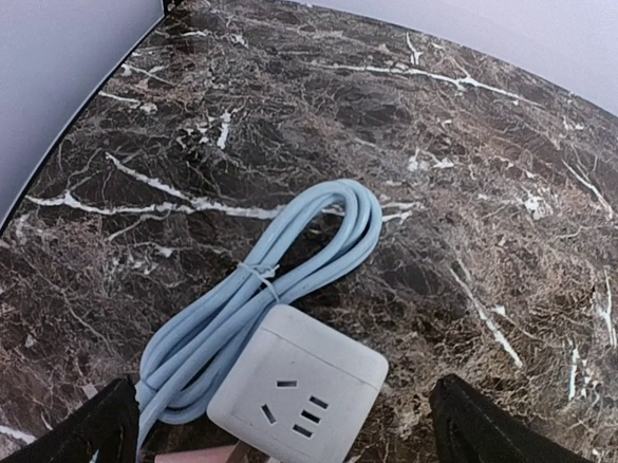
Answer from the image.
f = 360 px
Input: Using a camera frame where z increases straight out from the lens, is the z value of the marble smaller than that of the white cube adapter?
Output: no
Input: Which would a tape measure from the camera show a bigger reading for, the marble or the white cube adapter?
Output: the marble
